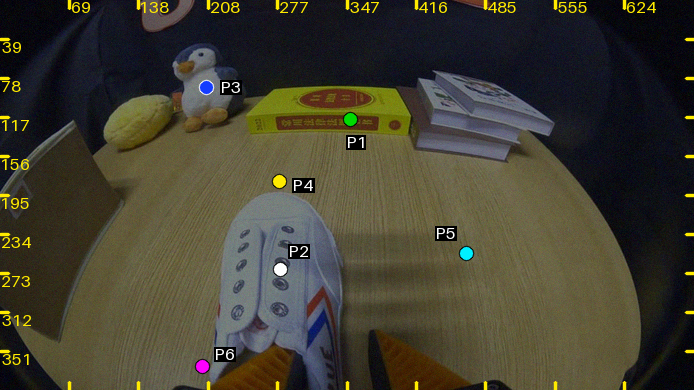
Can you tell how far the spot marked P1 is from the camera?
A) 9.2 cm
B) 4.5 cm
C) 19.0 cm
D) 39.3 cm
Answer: D
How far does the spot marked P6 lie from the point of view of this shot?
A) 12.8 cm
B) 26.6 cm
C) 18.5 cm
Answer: A
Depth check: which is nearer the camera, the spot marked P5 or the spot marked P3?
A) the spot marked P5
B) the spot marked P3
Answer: A
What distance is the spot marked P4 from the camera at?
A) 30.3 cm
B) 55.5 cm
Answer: A
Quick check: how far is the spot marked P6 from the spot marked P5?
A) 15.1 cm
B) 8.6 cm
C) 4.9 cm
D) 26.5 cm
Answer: D
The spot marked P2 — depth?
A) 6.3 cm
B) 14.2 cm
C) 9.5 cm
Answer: B
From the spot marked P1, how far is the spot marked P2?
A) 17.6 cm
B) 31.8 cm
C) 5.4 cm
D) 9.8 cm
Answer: B
